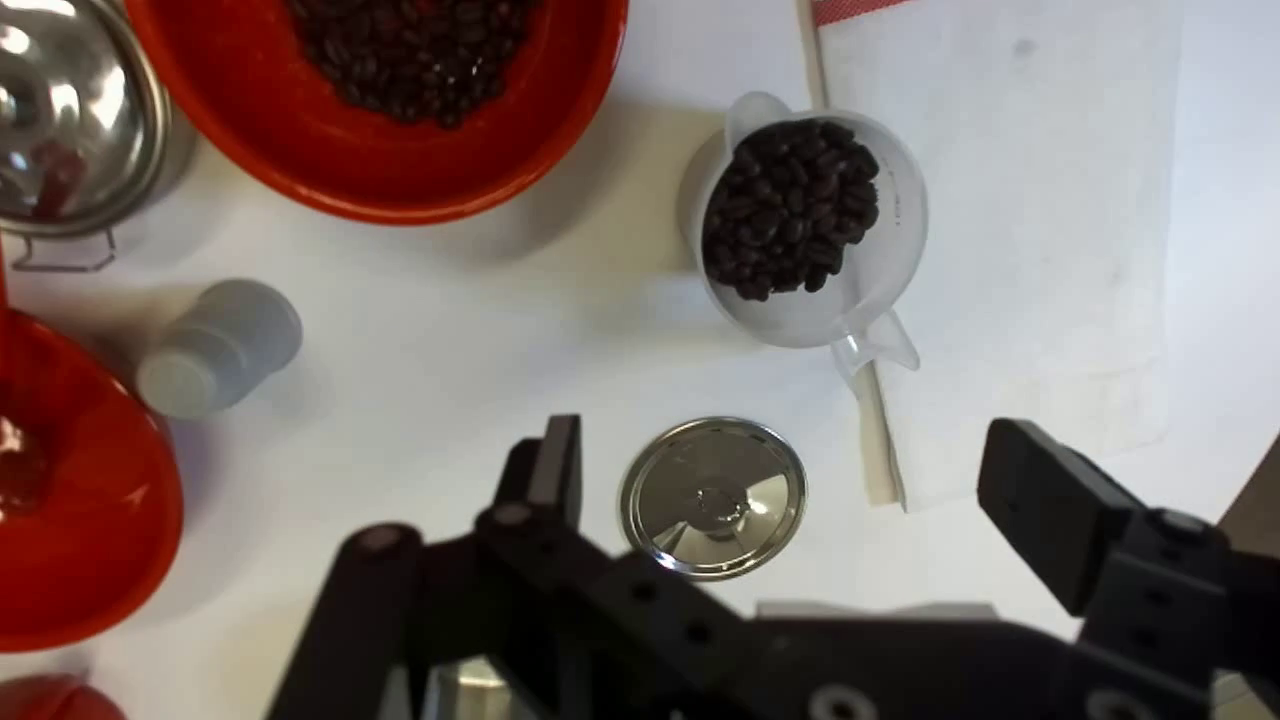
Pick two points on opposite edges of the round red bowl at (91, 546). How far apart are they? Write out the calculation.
Actual size ~ 12.3 cm
Edges: (91, 357), (91, 635)
Size in pixels = 635 - 357 = 278 px
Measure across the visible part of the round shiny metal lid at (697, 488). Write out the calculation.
Actual size ~ 9.4 cm
Edges: (635, 462), (794, 530)
Size in pixels = sqrt((794 - 635)**2 + (530 - 462)**2) = 173 px
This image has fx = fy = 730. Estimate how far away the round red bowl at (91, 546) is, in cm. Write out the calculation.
Distance = focal length * actual size / size in pixels = 730 * 12.3 / 278 = 32.3 cm
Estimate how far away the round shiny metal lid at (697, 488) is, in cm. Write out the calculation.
Distance = focal length * actual size / size in pixels = 730 * 9.4 / 173 = 39.7 cm
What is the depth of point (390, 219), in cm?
25.9
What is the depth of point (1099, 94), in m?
0.33
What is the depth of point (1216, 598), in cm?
9.3
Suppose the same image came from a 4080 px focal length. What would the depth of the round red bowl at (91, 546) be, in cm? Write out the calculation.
Distance = focal length * actual size / size in pixels = 4080 * 12.3 / 278 = 180.5 cm
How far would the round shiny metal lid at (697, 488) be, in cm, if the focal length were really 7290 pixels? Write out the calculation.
Distance = focal length * actual size / size in pixels = 7290 * 9.4 / 173 = 396.1 cm
